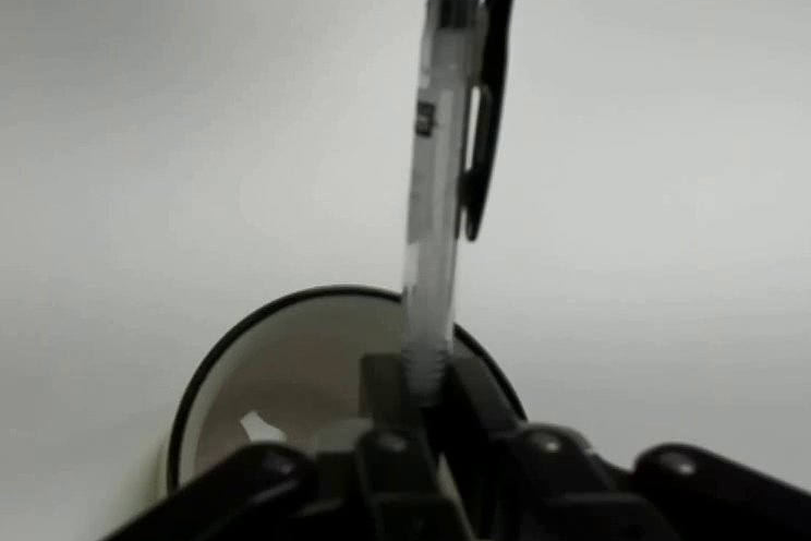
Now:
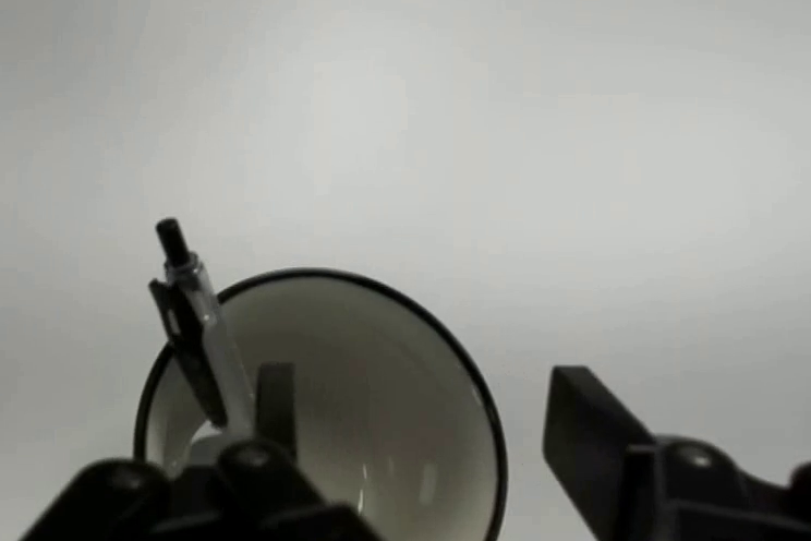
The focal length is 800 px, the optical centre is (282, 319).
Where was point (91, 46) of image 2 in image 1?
[170, 17]
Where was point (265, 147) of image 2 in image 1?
[332, 143]
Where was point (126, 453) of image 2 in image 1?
[156, 436]
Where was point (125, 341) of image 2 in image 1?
[168, 324]
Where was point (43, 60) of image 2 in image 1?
[121, 26]
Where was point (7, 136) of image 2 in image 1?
[76, 101]
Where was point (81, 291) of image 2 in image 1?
[130, 268]
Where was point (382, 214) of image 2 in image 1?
hidden
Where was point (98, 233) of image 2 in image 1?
[155, 211]
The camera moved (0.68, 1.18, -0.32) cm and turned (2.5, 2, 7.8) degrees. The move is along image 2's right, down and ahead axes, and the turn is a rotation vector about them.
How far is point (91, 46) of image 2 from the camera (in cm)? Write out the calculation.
In image 1: (170, 17)
Lens distortion: small
Without the rotation = (170, 17) rotated by (-2.5, -2, -7.8) degrees = (106, 74)
Disparity in y = 74 - 46 = 28 px
Pixels from centre = 74 - 319 = -245 px
Depth = (focal length * move down - pixels from centre * move ahead) / disparity = (800 * 1.18 - (-245) * (-0.32)) / 28 = (944 - 78.4) / 28 = 865.6 / 28 = 30.9 cm
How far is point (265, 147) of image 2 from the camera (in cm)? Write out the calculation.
In image 1: (332, 143)
Lens distortion: small
Without the rotation = (332, 143) rotated by (-2.5, -2, -7.8) degrees = (282, 176)
Disparity in y = 176 - 147 = 29 px
Pixels from centre = 176 - 319 = -143 px
Depth = (focal length * move down - pixels from centre * move ahead) / disparity = (800 * 1.18 - (-143) * (-0.32)) / 29 = (944 - 45.76) / 29 = 898.24 / 29 = 31.0 cm
